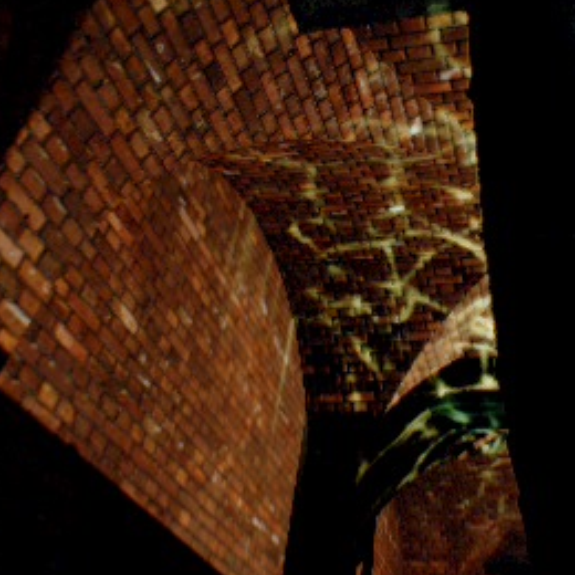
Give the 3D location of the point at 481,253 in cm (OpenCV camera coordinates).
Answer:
(164, -30, 584)

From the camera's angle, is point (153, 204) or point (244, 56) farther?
point (153, 204)

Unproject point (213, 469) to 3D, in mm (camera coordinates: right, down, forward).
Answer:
(-466, 1182, 5081)

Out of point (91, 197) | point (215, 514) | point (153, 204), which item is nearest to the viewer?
point (91, 197)

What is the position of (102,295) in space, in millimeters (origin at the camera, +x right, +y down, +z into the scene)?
(-951, 13, 3913)

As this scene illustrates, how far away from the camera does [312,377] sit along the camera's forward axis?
272 inches

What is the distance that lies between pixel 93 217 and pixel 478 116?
2.08 m

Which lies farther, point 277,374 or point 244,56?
point 277,374

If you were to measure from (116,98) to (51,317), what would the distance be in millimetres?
1068

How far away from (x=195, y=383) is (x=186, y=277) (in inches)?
27.3

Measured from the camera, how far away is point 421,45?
3.99 metres

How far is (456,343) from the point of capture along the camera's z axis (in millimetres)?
6676

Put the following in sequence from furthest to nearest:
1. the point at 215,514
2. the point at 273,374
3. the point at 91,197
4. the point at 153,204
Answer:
the point at 273,374 → the point at 215,514 → the point at 153,204 → the point at 91,197

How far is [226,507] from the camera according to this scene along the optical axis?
5259mm

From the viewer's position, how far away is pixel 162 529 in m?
4.44

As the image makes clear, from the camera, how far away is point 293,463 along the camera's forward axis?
6575 mm

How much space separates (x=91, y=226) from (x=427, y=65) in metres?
2.20

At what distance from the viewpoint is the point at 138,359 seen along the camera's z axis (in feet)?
13.9

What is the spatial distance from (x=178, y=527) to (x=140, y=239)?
174cm

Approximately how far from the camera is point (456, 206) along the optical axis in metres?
5.46

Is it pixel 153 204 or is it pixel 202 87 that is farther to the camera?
pixel 153 204

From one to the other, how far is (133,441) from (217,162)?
194 centimetres

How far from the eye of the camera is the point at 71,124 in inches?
123
